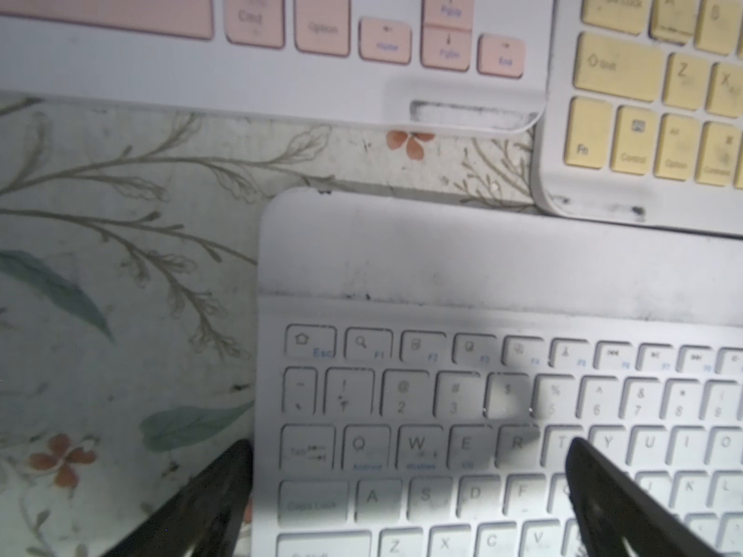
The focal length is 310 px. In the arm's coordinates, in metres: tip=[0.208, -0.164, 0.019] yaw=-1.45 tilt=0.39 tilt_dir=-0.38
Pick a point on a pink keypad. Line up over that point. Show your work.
Pink keypad: pixel (321, 33)
Going straight down, the gripper lands at: (406, 447)
Gap right in the image ≈ -0.023 m
Gap up in the image ≈ 0.113 m
Image right, in the arm's axes = (cos(yaw), sin(yaw)) = (cos(-1.45), sin(-1.45)) = (0.121, -0.993)
Image up, in the arm's axes = (-sin(yaw), cos(yaw)) = (0.993, 0.121)
Move = gap right · image right + gap up · image up = -0.023 · (0.121, -0.993) + 0.113 · (0.993, 0.121) = (0.109, 0.037) m
Goal = tip + move = (0.208, -0.164) + (0.109, 0.037) = (0.317, -0.127) m
Length of the move = √(0.109² + 0.037²) = 0.115 m
Already lined up (within 0.02 m)? 0.115 ≥ 0.02, so no
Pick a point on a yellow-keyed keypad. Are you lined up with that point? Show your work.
Yellow-keyed keypad: pixel (587, 145)
Going straight down, the gripper lands at: (406, 447)
Gap right in the image ≈ 0.057 m
Gap up in the image ≈ 0.088 m
Image right, in the arm's axes = (cos(yaw), sin(yaw)) = (cos(-1.45), sin(-1.45)) = (0.121, -0.993)
Image up, in the arm's axes = (-sin(yaw), cos(yaw)) = (0.993, 0.121)
Move = gap right · image right + gap up · image up = 0.057 · (0.121, -0.993) + 0.088 · (0.993, 0.121) = (0.094, -0.046) m
Goal = tip + move = (0.208, -0.164) + (0.094, -0.046) = (0.302, -0.210) m
Length of the move = √(0.094² + (-0.046)²) = 0.105 m
Lined up (within 0.02 m)? 0.105 ≥ 0.02, so no
